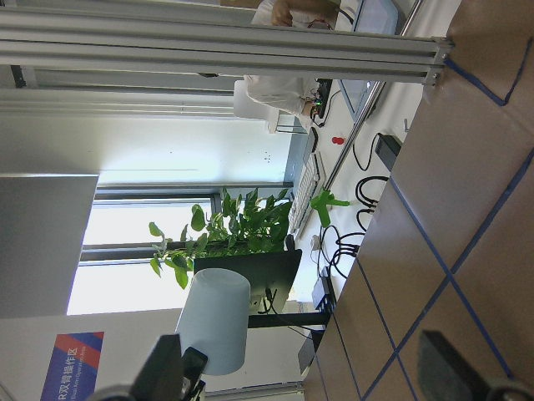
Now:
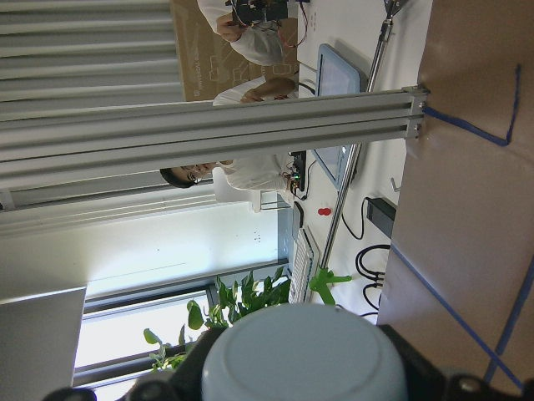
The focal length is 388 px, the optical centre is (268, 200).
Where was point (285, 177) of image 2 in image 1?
[307, 102]
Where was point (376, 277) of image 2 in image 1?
[371, 204]
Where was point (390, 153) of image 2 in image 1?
[409, 96]
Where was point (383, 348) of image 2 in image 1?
moved
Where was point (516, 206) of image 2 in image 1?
[496, 158]
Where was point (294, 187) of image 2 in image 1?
[313, 113]
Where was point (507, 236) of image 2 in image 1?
[483, 181]
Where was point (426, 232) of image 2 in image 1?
[421, 170]
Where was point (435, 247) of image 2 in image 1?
[425, 183]
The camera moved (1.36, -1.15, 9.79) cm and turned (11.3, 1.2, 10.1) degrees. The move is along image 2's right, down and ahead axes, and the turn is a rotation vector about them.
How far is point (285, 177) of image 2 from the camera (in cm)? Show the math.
In image 1: (307, 102)
Lens distortion: small
With the camera's turn undone = (307, 102) rotated by (-11.3, -1.2, -10.1) degrees = (287, 176)
Disparity in x = 287 - 285 = 2 px, too small to triangulate
Depth: about 158.7 cm
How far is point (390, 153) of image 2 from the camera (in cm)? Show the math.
In image 1: (409, 96)
Lens distortion: small
With the camera's turn undone = (409, 96) rotated by (-11.3, -1.2, -10.1) degrees = (382, 154)
Disparity in x = 382 - 390 = -8 px, too small to triangulate
Depth: about 77.9 cm
